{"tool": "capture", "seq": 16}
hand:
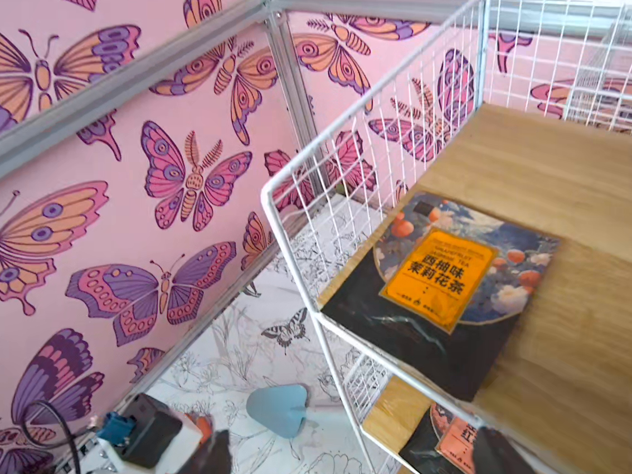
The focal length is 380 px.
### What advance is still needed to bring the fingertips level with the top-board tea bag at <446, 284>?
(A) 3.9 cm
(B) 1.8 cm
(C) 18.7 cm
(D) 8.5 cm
D

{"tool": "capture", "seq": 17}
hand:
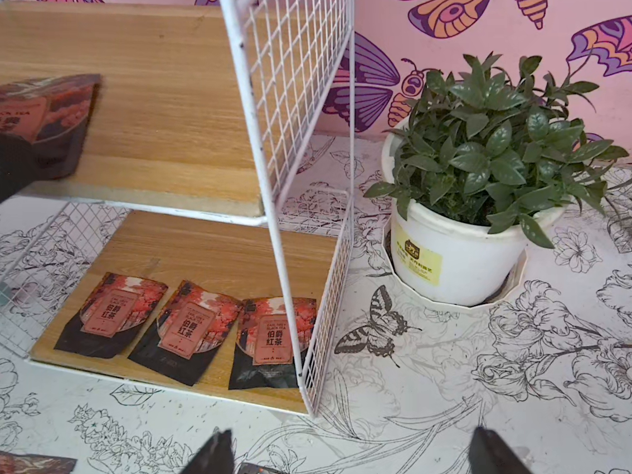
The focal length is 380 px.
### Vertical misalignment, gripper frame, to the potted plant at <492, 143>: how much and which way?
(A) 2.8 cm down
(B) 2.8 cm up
B

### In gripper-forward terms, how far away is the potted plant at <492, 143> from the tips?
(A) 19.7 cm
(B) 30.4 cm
A

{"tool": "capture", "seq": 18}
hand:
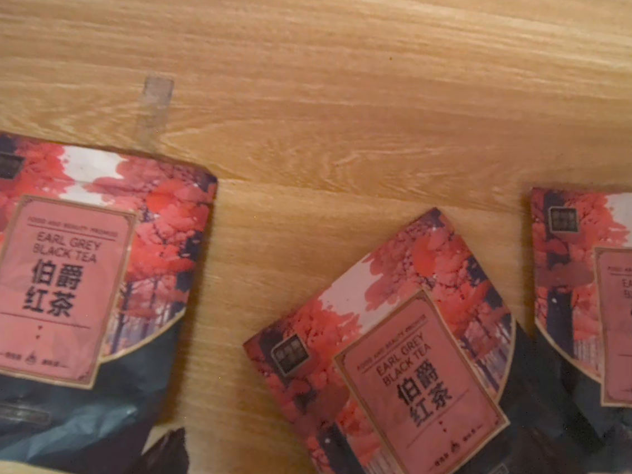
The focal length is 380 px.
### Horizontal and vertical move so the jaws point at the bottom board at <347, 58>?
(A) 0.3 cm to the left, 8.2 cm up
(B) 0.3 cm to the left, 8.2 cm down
A

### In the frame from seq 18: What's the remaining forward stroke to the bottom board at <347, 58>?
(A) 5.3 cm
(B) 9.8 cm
B

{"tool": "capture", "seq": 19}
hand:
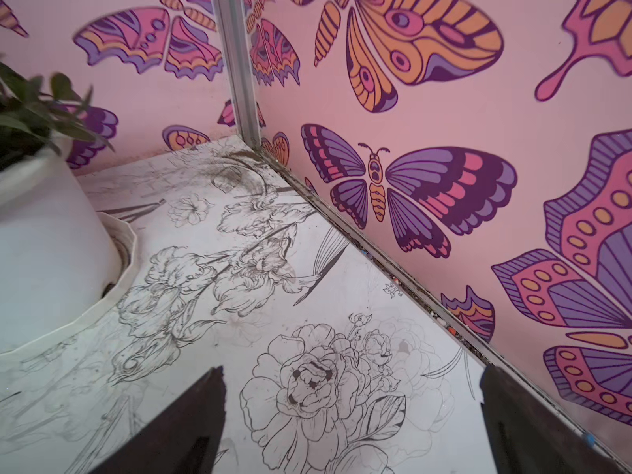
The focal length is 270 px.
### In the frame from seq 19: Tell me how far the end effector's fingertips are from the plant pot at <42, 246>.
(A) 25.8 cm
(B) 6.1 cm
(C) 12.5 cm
A

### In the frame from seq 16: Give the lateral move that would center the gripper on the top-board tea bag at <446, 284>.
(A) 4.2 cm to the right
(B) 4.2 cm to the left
A

